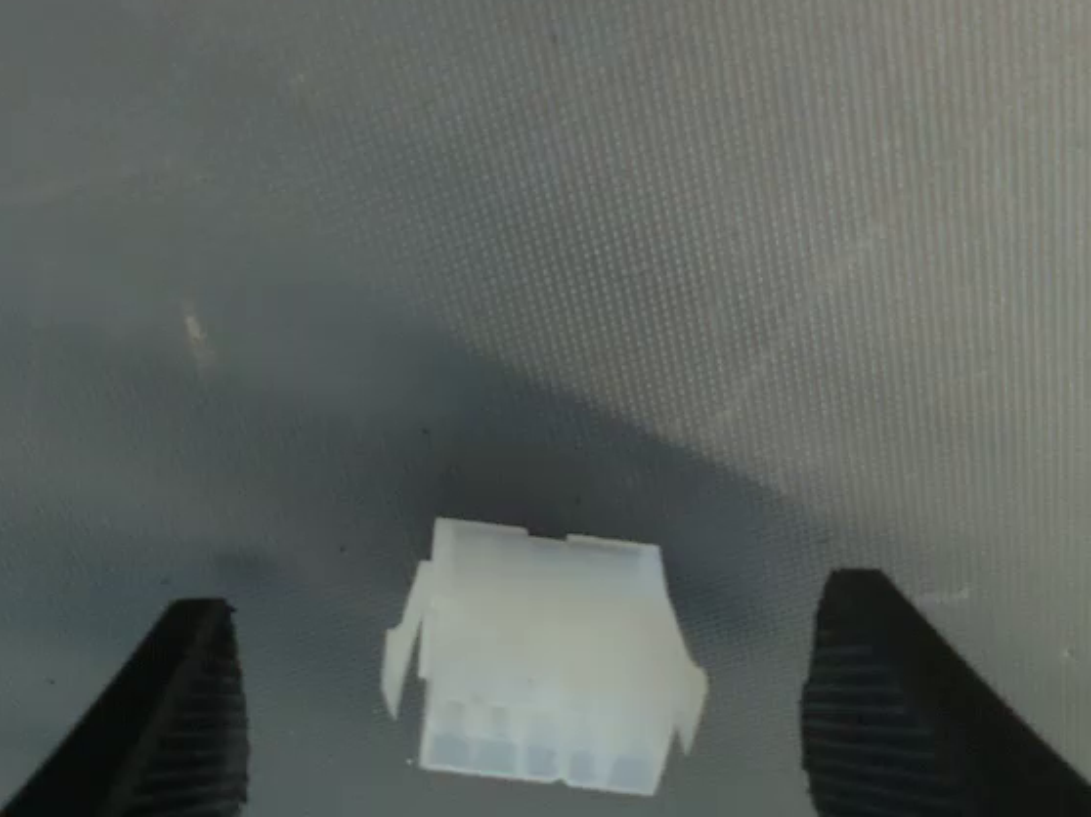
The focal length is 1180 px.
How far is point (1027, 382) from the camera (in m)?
0.119
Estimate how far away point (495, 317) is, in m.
0.117
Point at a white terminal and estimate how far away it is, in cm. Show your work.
Pixel: (558, 671)
Endpoints: (532, 780), (561, 541)
Size in pixels = sqrt((561 - 532)^2 + (780 - 541)^2) = 241 px
Real size ≈ 2.4 cm
Distance from the camera = focal length * real size / size in pixels = 1180 * 2.4 / 241 = 11.8 cm
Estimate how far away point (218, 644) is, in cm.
11.1
